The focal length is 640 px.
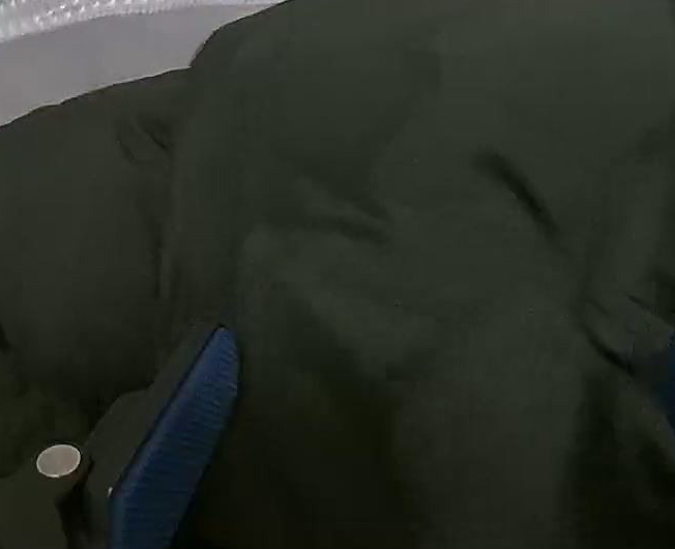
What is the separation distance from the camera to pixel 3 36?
265 millimetres

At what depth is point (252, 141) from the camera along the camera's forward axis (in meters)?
0.151

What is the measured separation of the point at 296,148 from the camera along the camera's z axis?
149 mm

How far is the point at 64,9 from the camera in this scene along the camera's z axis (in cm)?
26.6

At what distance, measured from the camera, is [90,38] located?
0.847 feet

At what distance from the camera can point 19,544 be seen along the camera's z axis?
2.66 inches

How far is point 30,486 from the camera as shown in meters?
0.077
